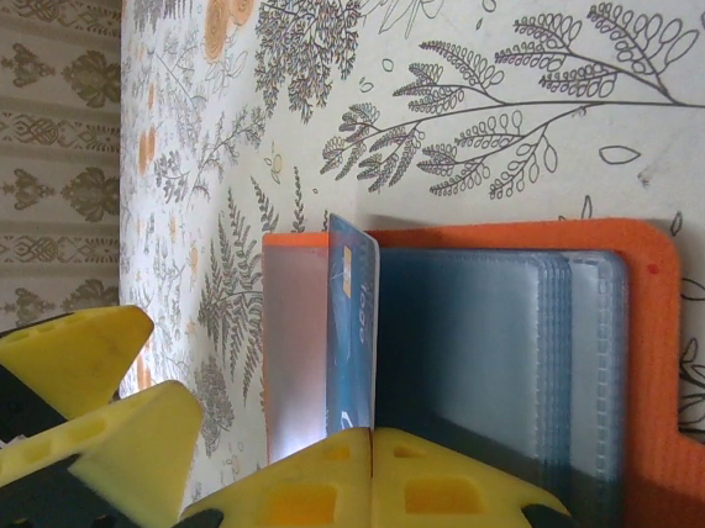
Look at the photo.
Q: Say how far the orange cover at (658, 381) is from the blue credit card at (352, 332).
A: roughly 64 millimetres
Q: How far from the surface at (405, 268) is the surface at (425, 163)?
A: roughly 26 millimetres
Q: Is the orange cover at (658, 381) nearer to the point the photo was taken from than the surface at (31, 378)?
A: yes
